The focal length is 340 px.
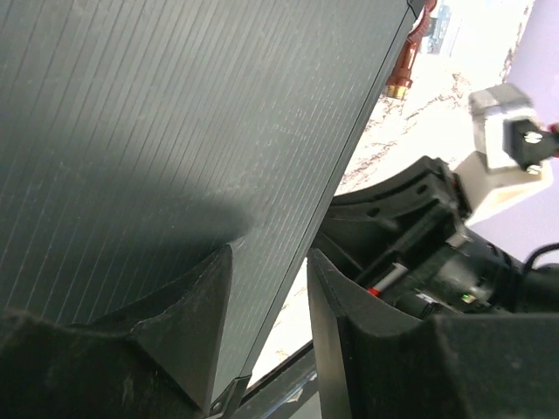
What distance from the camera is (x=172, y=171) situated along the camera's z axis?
4.58 inches

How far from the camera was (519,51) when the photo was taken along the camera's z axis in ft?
2.20

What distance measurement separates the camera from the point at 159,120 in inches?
4.18

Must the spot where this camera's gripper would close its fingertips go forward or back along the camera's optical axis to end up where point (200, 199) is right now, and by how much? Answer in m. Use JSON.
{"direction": "back", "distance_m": 0.020}

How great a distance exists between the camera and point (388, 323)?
7.0cm

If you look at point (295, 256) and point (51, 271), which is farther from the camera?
point (295, 256)

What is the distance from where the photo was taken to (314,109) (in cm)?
15.6

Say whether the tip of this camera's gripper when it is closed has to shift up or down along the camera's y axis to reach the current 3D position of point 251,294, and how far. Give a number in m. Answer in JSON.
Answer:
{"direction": "down", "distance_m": 0.023}

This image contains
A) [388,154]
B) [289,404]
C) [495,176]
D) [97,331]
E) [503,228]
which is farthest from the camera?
[503,228]

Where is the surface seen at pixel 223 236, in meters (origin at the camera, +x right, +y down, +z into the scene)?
(-0.025, 0.010, 0.145)

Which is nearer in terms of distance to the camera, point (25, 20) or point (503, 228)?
point (25, 20)

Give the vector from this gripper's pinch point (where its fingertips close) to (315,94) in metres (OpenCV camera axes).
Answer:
(0.022, -0.072, 0.004)

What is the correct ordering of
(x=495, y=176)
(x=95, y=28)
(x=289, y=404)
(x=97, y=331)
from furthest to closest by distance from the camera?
(x=289, y=404)
(x=495, y=176)
(x=95, y=28)
(x=97, y=331)

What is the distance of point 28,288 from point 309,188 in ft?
0.40

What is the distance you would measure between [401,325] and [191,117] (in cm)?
8.9

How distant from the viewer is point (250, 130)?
134 mm

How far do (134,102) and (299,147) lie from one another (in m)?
0.08

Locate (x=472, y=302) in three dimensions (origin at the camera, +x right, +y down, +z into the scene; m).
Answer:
(0.128, 0.060, 0.229)

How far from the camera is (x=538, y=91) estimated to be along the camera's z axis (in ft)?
2.19

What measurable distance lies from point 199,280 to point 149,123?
0.05 meters

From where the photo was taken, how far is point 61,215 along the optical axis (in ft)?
0.32

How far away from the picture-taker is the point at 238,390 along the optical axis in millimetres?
202

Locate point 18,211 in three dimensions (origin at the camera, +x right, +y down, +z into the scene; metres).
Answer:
(-0.069, -0.001, 0.088)

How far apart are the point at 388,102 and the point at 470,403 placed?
0.41 m

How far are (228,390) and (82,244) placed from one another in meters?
0.13

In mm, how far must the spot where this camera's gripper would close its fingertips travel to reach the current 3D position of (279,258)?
33

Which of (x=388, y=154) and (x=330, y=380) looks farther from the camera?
(x=388, y=154)
